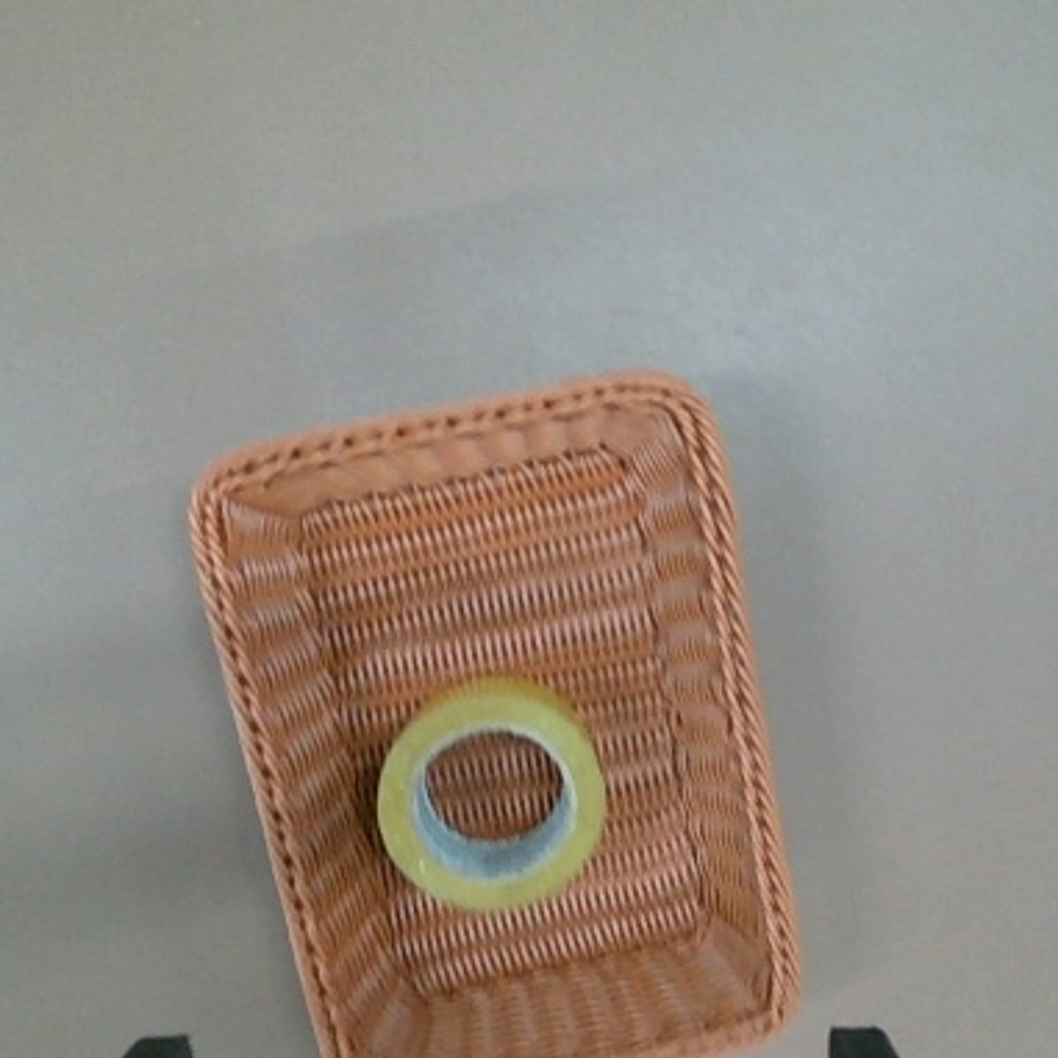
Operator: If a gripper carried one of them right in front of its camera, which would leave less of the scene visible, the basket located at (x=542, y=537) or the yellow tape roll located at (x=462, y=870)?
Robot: the basket
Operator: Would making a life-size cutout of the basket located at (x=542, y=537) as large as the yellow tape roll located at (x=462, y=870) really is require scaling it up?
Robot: no
